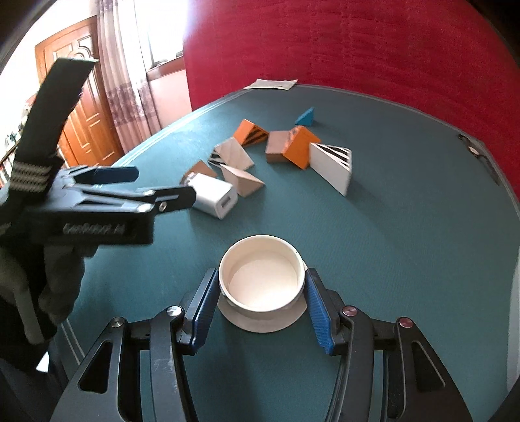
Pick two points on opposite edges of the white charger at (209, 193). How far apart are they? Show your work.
True size ≈ 3.2 cm
Opposite edges: (202, 210), (216, 178)
Apparent size = √((216 − 202)² + (210 − 178)²) = 35 px
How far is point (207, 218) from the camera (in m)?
0.176
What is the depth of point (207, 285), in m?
0.094
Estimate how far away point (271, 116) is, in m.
0.328
